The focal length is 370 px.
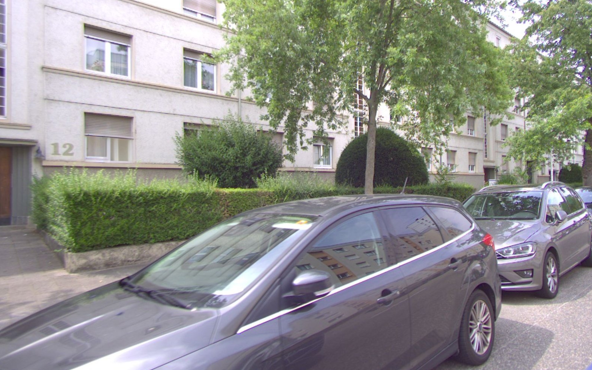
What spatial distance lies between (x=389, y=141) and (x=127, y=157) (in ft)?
33.6

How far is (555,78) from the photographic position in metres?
23.9

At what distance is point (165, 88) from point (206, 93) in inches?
68.1

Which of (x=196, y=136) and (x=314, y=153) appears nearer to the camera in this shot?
(x=196, y=136)

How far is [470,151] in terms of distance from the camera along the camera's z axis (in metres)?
30.7

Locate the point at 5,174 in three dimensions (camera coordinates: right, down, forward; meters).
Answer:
(-9.35, -0.34, 12.31)

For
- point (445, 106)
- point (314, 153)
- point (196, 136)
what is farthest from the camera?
point (314, 153)

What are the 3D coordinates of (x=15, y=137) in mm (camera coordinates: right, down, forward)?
(-8689, -1426, 11812)

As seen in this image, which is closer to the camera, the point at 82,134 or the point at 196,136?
the point at 196,136

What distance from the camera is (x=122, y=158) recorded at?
14177mm

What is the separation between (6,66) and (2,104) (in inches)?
46.5

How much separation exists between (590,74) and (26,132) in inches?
1265

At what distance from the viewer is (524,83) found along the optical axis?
2452 cm

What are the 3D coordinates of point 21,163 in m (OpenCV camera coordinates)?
(-8.83, -0.67, 12.28)

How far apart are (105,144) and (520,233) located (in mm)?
13442

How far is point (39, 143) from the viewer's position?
1247cm

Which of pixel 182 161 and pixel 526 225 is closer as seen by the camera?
pixel 526 225

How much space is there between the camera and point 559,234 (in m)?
5.28

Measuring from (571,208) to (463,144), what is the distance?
25654 mm

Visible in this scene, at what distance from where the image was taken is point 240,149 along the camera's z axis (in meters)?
11.0

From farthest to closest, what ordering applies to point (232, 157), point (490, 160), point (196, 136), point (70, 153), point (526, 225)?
point (490, 160) > point (70, 153) > point (196, 136) > point (232, 157) > point (526, 225)

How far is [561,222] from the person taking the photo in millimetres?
5466

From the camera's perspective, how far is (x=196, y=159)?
37.7 feet
